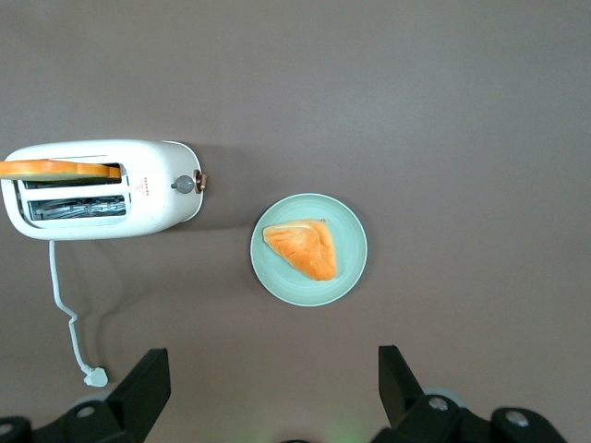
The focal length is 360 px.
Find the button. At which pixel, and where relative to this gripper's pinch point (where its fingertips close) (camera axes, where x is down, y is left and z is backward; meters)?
[185,184], offset (-0.104, 0.142, -0.315)

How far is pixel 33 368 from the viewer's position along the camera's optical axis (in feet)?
2.215

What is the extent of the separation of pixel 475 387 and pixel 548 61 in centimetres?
59.3

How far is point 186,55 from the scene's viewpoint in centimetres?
58.0

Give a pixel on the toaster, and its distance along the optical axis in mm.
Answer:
[102,187], 460 mm

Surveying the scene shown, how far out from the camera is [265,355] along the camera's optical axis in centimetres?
66.7

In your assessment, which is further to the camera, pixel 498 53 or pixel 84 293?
pixel 84 293

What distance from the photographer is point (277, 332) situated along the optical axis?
25.94 inches

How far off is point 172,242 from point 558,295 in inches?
27.82

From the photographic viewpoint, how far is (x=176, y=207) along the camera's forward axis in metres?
0.490

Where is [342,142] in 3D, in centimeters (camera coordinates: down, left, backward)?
(-13.5, -7.2, -60.2)

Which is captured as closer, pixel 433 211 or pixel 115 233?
pixel 115 233

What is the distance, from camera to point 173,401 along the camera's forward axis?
2.245 ft

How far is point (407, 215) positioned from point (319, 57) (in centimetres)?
30.5

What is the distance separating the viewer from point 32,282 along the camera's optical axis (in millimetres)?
646

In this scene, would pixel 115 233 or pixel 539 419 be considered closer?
pixel 539 419

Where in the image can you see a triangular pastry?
(304, 247)

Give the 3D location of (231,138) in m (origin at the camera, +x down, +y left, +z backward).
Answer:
(-0.141, 0.115, -0.602)

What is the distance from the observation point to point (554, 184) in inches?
24.05

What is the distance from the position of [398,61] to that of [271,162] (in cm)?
26.6
